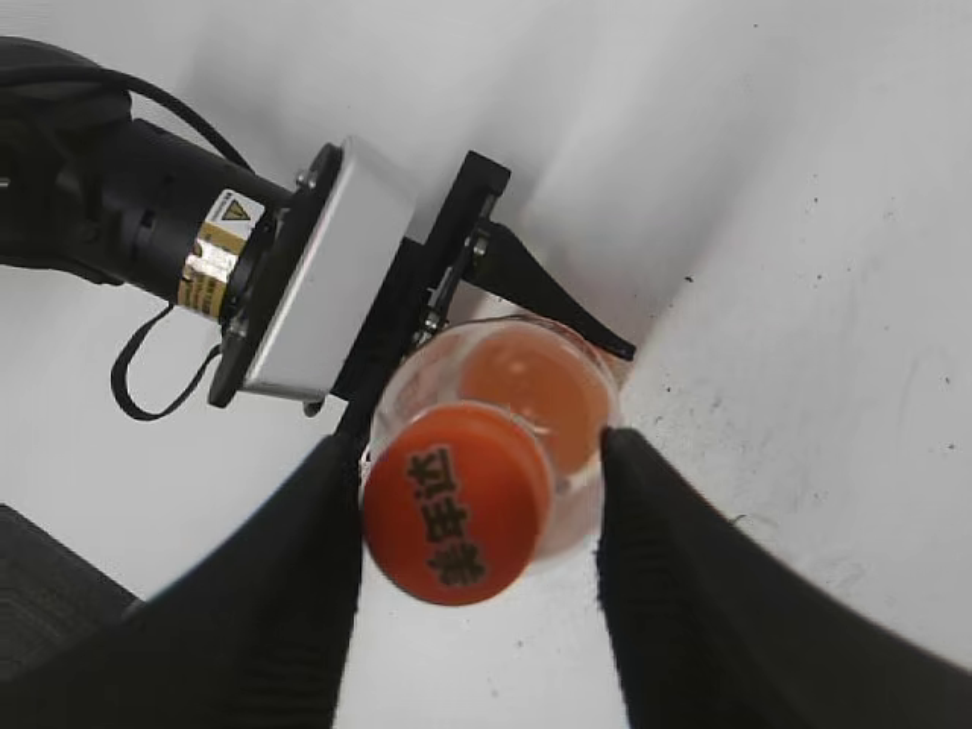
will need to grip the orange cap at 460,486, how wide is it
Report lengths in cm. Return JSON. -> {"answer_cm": 2.9}
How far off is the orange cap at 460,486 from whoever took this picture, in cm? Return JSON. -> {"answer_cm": 11.8}
